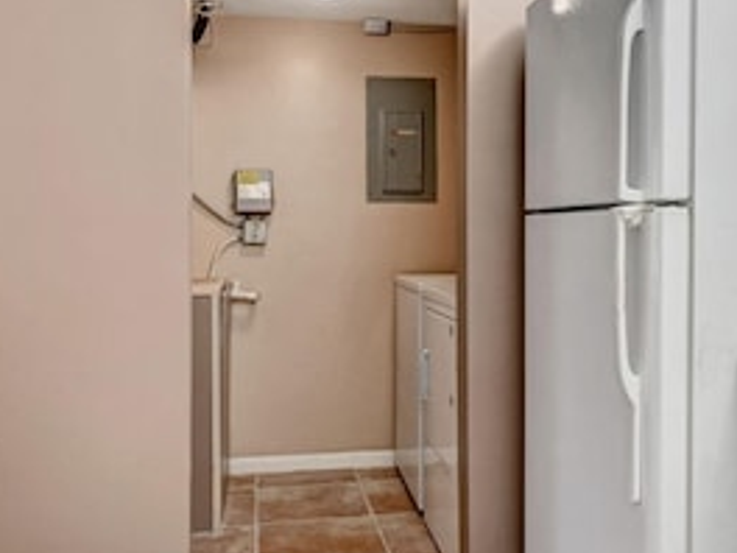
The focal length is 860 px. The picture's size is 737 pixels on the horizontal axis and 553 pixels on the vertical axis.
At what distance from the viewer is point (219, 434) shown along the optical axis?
350cm

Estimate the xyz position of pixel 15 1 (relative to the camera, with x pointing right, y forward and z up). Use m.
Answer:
(-0.91, 2.23, 0.72)

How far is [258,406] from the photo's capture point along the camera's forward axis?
4.30 metres

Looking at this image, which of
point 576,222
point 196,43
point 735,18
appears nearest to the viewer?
point 735,18

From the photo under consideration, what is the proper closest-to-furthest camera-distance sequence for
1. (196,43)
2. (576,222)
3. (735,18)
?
(735,18), (576,222), (196,43)

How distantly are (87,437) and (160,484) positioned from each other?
0.23 m

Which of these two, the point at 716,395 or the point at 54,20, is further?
the point at 54,20

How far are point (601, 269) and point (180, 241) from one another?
1.14 m

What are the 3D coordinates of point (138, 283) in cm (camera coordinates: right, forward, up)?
(-60, 234, -1)

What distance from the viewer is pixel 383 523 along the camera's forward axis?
11.5ft

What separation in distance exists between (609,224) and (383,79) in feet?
8.89

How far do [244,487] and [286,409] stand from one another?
42 cm

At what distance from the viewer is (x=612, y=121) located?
1.74 metres

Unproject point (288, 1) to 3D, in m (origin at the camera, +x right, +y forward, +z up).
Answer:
(-0.37, 3.97, 1.31)

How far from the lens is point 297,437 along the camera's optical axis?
4336 millimetres

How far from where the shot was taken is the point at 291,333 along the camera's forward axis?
4.30 m

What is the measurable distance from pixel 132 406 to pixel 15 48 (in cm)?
98

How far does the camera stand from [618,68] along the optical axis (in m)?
1.70

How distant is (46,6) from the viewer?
2244mm

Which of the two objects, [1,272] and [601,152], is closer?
[601,152]

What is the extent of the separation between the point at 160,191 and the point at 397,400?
6.91 feet

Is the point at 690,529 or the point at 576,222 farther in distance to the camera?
the point at 576,222

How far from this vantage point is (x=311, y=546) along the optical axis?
3.29m
